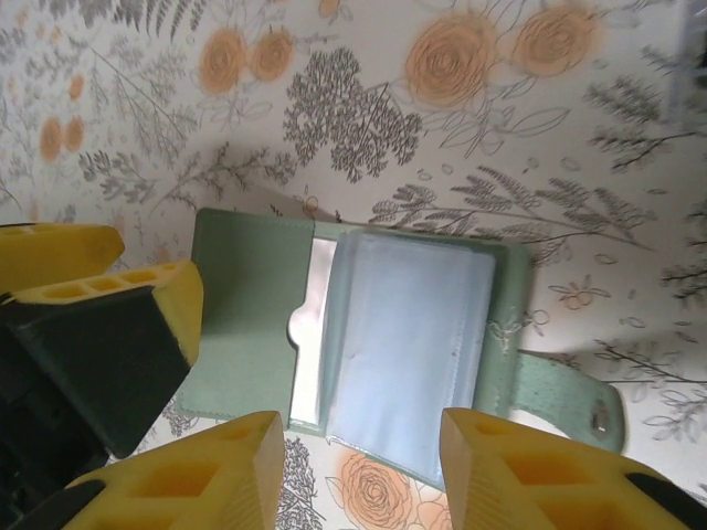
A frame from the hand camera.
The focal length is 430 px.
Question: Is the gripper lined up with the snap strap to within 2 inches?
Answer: Nope.

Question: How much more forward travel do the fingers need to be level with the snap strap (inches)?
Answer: 1.9

